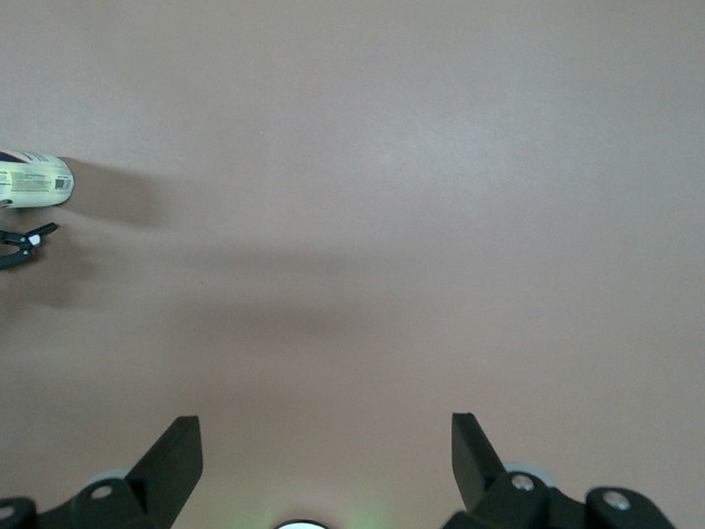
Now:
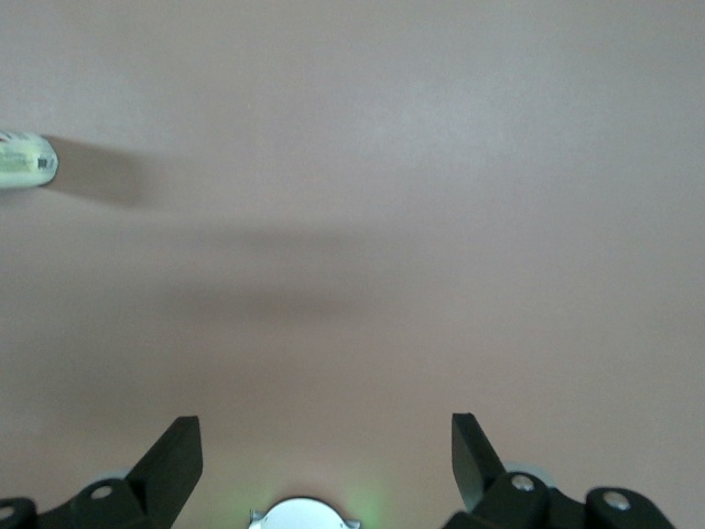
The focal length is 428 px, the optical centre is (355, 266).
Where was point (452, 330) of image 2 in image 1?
[455, 353]
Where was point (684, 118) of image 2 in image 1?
[679, 151]
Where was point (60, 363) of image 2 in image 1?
[64, 380]
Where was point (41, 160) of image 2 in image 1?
[58, 181]
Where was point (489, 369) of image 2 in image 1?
[492, 393]
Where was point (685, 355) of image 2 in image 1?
[686, 382]
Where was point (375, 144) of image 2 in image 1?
[381, 171]
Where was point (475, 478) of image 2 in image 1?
on the gripper
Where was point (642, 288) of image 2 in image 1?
[642, 314]
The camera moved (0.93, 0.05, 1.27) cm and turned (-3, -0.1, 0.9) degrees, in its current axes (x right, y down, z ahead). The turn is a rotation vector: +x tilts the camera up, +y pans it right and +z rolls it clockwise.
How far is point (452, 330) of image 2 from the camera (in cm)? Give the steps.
In image 1: (455, 353)
Lens distortion: small
Without the rotation = (455, 353) rotated by (3, 0.1, -0.9) degrees = (456, 328)
Disparity in x = 456 - 452 = 4 px, too small to triangulate
Estimated depth ≈ 62.9 cm
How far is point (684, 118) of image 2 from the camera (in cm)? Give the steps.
In image 1: (679, 151)
Lens distortion: small
Without the rotation = (679, 151) rotated by (3, 0.1, -0.9) degrees = (683, 121)
Disparity in y = 121 - 118 = 3 px, too small to triangulate
Estimated depth ≈ 55.1 cm
